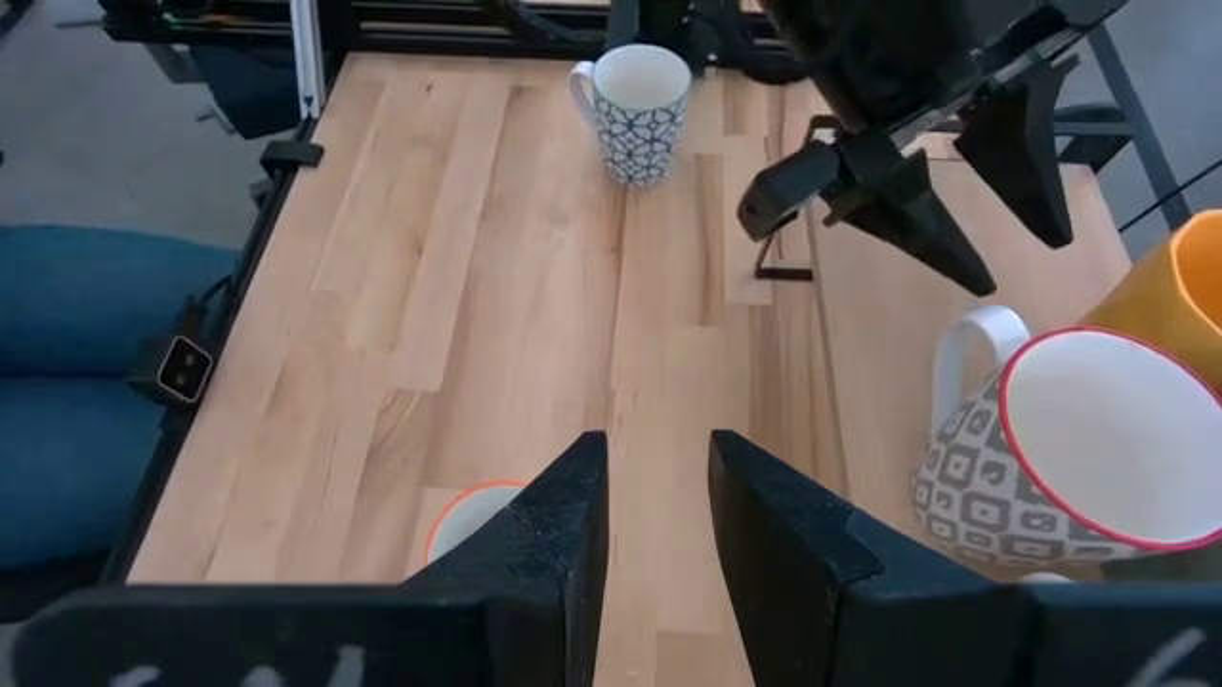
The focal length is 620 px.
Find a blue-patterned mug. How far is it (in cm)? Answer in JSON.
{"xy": [631, 86], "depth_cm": 55.6}
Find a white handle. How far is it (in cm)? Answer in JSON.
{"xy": [583, 73], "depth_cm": 54.5}
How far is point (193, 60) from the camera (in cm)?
108.7
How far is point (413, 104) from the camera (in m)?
0.670
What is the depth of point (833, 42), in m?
0.279
